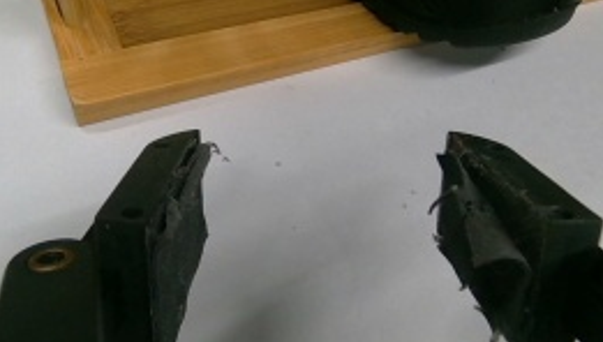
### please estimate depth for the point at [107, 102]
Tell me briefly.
Estimated at 6.1 inches.

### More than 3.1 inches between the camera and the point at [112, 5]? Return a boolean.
True

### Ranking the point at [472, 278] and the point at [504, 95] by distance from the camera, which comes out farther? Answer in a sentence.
The farther one is the point at [504, 95].

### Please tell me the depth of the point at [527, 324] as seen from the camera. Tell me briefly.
Estimated at 3.1 inches.

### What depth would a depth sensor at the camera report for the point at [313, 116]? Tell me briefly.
Roughly 6.9 inches from the viewpoint.

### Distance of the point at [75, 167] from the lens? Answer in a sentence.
The depth is 5.8 inches.

